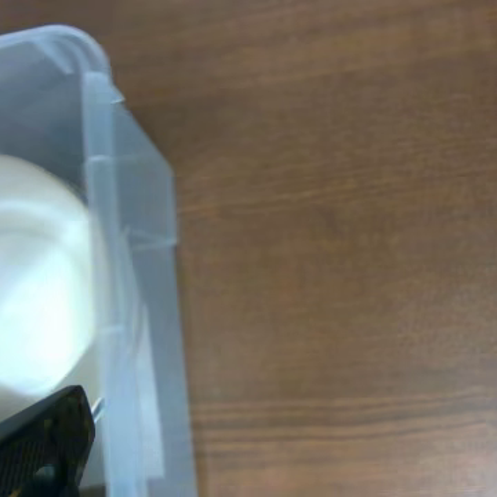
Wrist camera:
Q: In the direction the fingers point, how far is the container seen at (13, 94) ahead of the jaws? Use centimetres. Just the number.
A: 19.9
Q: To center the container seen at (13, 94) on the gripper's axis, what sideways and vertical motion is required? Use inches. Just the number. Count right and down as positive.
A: (-6.7, -1.8)
